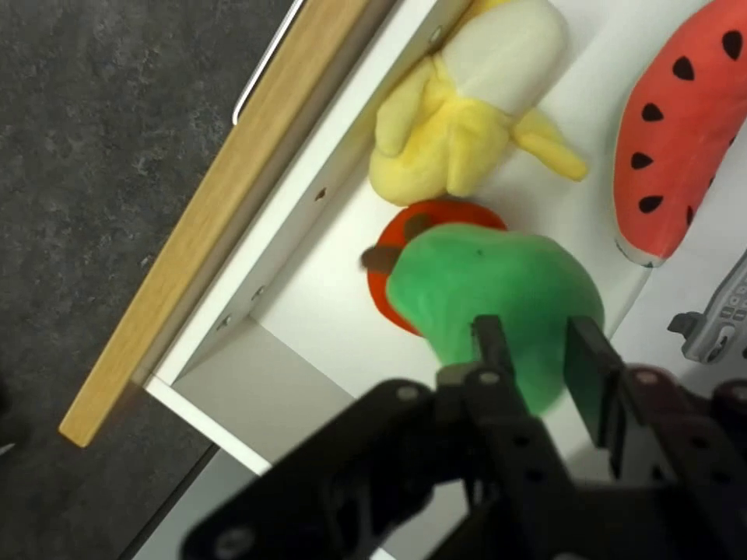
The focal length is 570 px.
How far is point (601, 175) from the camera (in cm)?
32.1
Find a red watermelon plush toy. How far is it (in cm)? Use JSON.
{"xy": [692, 132], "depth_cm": 25.4}
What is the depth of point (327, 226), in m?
0.370
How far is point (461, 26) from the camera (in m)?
0.288
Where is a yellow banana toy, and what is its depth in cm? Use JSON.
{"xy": [462, 117], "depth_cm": 27.2}
